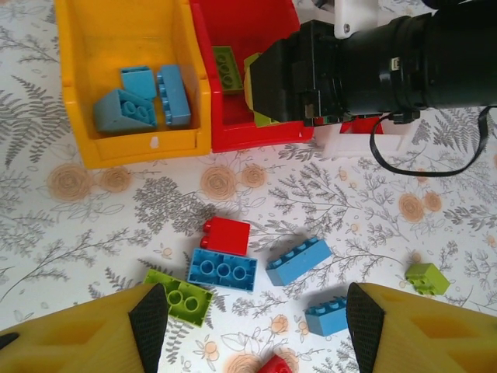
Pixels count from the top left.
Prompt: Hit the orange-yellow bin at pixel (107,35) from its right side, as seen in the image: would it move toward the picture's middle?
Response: no

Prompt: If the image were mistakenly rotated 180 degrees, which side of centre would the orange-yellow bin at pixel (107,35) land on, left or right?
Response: right

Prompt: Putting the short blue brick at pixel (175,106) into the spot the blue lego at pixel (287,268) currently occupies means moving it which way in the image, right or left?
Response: right

